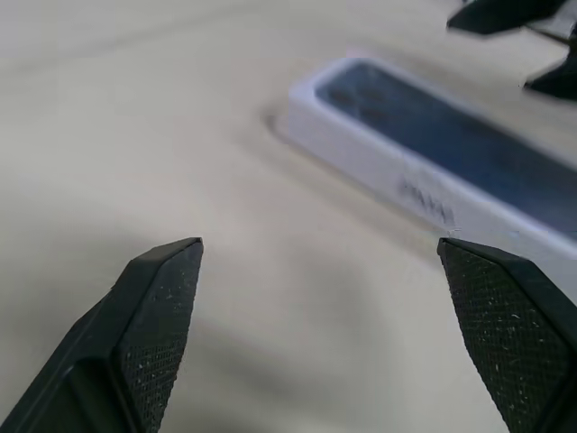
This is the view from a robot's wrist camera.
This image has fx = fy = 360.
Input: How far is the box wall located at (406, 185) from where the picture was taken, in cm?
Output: That's 17.9 centimetres.
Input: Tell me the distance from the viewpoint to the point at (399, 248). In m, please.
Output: Around 0.167 metres.
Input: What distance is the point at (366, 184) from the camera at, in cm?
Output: 19.0 centimetres.
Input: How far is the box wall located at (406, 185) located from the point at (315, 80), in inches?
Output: roughly 3.1 inches
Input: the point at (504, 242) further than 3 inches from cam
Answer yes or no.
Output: yes
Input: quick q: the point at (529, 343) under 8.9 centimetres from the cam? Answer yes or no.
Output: yes
